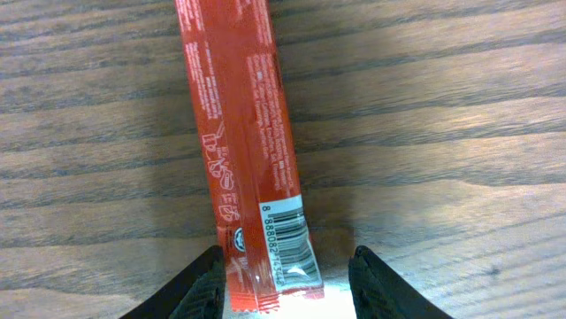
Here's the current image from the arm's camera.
Query: What lateral offset do the fingertips have to make up to be aligned with the red packet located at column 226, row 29, in cm? Digits only. Count right as positive.
Result: -1.6
Query: From the wrist camera's point of view, how high or low is the red packet relative to the gripper's aim, in cm? Digits only. Use signs: + is down.
Result: -7.0
Query: How far must I push the gripper forward so the fingertips line up with the red packet, in cm? Digits only.
Result: 1.8
